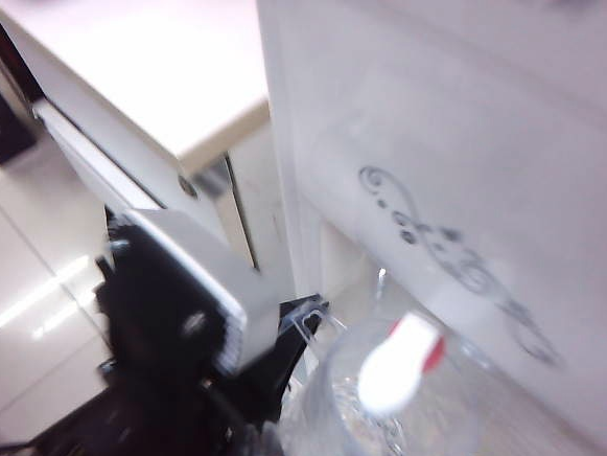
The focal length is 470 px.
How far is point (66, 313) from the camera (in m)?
1.201
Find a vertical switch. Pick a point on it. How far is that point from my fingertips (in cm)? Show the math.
Where the fingertips would meet: at (254, 434), depth: about 9.6 cm
Vertical switch: at (398, 363), depth: about 18.5 cm
Ahead = object depth - fingertip depth = 18.5 - 9.6 = 8.9 cm
Right of the fingertips: about 4.7 cm
Down from the fingertips: about 0.7 cm
Distance = sqrt(ahead^2 + right^2 + down^2) = sqrt(8.9^2 + 4.7^2 + 0.7^2) = 10.1 cm
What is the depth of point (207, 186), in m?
0.381
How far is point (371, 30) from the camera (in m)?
0.124
